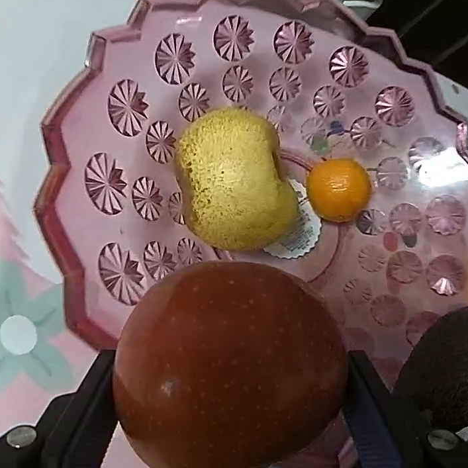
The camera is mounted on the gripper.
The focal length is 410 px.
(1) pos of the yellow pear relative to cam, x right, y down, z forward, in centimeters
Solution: (0.5, -2.6, 18.8)
